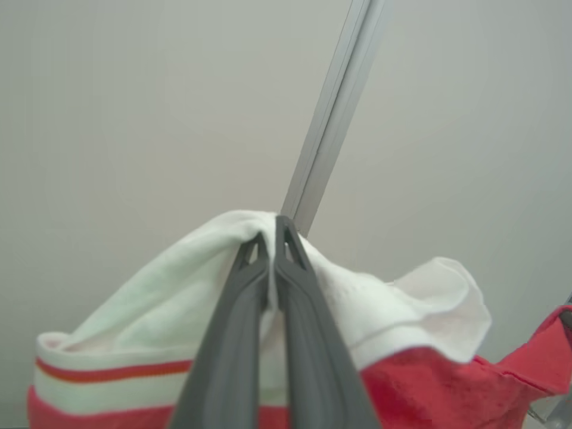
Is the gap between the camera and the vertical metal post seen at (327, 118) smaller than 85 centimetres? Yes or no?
yes

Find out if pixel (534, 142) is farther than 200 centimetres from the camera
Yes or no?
no

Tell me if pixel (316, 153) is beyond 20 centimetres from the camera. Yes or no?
yes

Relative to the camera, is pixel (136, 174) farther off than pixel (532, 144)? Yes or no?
no

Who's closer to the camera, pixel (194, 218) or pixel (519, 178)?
I'd say pixel (194, 218).

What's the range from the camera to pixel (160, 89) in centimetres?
Around 36.9 centimetres.

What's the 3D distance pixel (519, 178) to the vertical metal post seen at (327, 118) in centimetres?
roughly 49.2 centimetres

